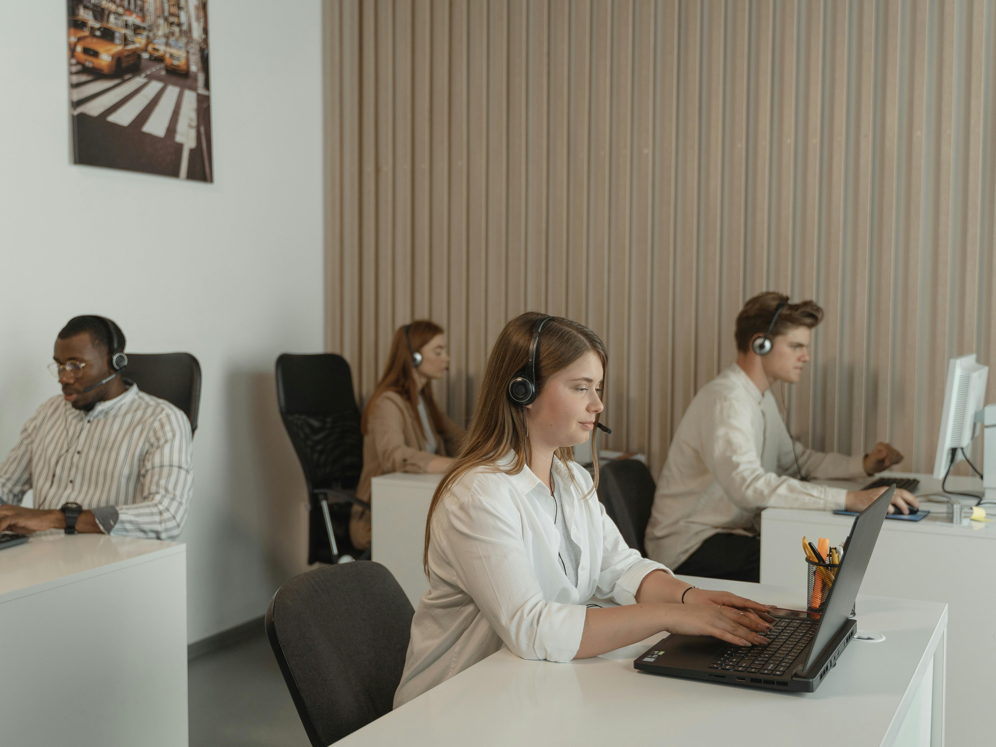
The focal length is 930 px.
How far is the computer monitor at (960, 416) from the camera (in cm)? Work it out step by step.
Edge pixels: (959, 356), (942, 478)
Physical span: about 34.7 cm
Span in the image = sqrt((959 - 942)^2 + (478 - 356)^2) = 123 px
Distance = focal length * physical span / span in the image = 930 * 34.7 / 123 = 262.4 cm
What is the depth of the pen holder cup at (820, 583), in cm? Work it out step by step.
Edge pixels: (822, 563), (815, 612)
Physical span: about 8.6 cm
Span in the image = sqrt((822 - 815)^2 + (612 - 563)^2) = 49 px
Distance = focal length * physical span / span in the image = 930 * 8.6 / 49 = 163.2 cm
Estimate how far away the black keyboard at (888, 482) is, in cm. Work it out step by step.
Edge pixels: (862, 487), (916, 488)
Physical span: about 16.7 cm
Span in the image = sqrt((916 - 862)^2 + (488 - 487)^2) = 54 px
Distance = focal length * physical span / span in the image = 930 * 16.7 / 54 = 287.6 cm
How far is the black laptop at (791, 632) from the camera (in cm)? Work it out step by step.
Edge pixels: (634, 666), (894, 490)
Physical span: about 45.8 cm
Span in the image = sqrt((894 - 634)^2 + (666 - 490)^2) = 314 px
Distance = focal length * physical span / span in the image = 930 * 45.8 / 314 = 135.6 cm
